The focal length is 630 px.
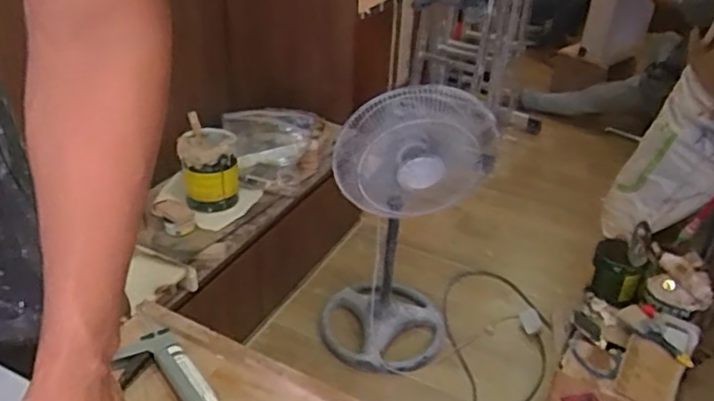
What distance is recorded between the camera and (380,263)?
1.831m

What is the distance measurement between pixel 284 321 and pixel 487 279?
2.261 feet

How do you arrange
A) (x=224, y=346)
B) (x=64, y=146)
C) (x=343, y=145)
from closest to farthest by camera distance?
(x=64, y=146), (x=224, y=346), (x=343, y=145)

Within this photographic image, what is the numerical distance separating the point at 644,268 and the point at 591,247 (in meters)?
0.260

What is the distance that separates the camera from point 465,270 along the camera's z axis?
2.115m

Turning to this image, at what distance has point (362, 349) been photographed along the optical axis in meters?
1.837

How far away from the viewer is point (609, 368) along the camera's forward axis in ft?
5.032

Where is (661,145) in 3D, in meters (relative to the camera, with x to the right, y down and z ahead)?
(0.932, -0.167, 1.941)

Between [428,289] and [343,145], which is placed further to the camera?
[428,289]

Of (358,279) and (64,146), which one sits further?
(358,279)

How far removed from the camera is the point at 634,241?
1.890m

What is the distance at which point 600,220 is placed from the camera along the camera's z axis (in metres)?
2.250

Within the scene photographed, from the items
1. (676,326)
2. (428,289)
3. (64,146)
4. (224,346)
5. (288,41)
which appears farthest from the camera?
(428,289)

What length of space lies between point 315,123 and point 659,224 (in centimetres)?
115.8

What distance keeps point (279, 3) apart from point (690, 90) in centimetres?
114.8

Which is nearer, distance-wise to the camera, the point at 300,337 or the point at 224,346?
the point at 224,346

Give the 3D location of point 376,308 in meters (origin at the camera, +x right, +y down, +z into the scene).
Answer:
(0.059, 0.319, 1.873)

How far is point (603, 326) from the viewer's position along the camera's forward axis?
5.370 ft

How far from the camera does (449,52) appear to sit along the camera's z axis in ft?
7.908

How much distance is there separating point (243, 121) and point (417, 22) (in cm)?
86.9

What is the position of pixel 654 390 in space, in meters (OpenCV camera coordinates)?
(0.697, 0.447, 1.487)

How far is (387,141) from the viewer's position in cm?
144.5

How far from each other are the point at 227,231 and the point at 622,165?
1454 millimetres
